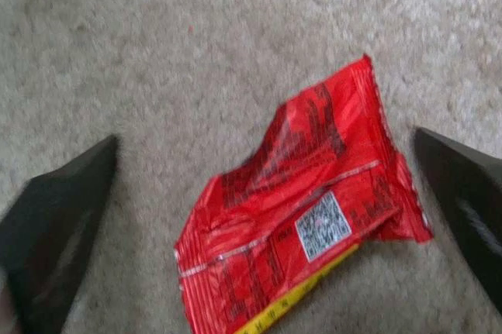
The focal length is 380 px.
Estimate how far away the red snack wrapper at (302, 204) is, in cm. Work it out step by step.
Physical size ~ 6.5 cm
Opposite edges: (179, 282), (395, 147)
Size in the image = sqrt((395 - 179)**2 + (282 - 147)**2) = 255 px
Distance from the camera = focal length * physical size / size in the image = 380 * 6.5 / 255 = 9.7 cm
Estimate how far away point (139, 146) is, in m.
0.12
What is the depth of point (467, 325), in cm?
10.5
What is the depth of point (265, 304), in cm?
9.5
